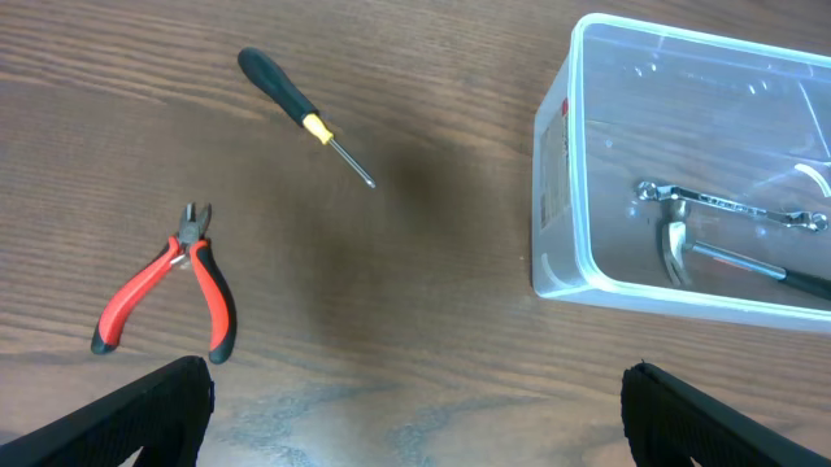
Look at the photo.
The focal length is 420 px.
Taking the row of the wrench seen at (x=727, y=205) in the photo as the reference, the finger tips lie below it.
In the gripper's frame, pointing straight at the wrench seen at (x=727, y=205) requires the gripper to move down.
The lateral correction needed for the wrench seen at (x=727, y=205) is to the right.
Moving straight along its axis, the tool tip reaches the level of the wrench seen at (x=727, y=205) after 263 mm.
